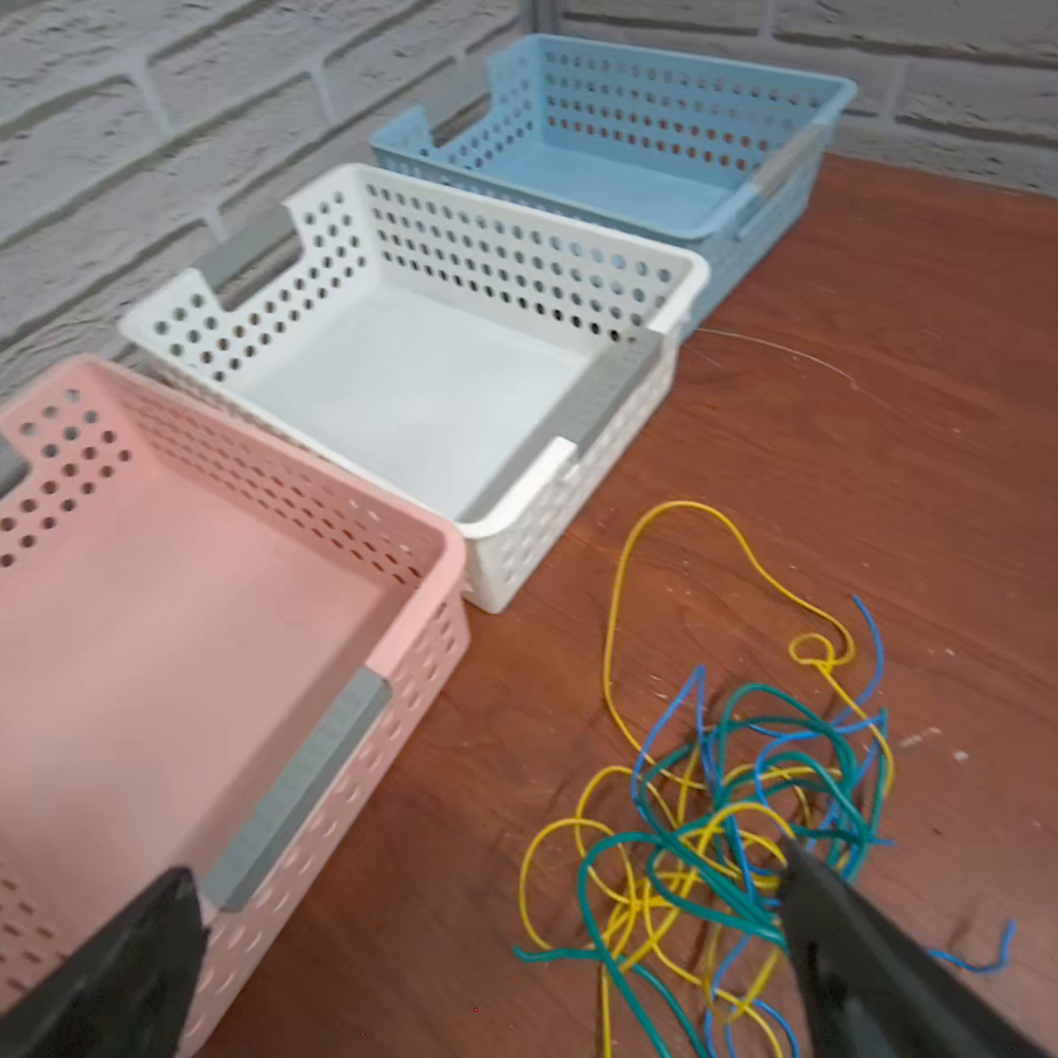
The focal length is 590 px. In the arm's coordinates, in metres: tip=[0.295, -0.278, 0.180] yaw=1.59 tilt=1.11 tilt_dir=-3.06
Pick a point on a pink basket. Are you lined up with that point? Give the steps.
Pink basket: pixel (450, 549)
Spot straight below the gripper: (557, 958)
Offset right in the image: about -0.030 m
Offset up in the image: about 0.123 m
Image right, in the arm's axes = (cos(yaw), sin(yaw)) = (cos(1.59), sin(1.59)) = (-0.019, 1.000)
Image up, in the arm's axes = (-sin(yaw), cos(yaw)) = (-1.000, -0.019)
Move = offset right * image right + offset up * image up = -0.030 * (-0.019, 1.000) + 0.123 * (-1.000, -0.019) = (-0.122, -0.032) m
New position = tip + move = (0.295, -0.278) + (-0.122, -0.032) = (0.173, -0.310) m
Distance to move = sqrt((-0.122)^2 + (-0.032)^2) = 0.126 m
Lined up (within 0.02 m)? 0.126 >= 0.02, so no
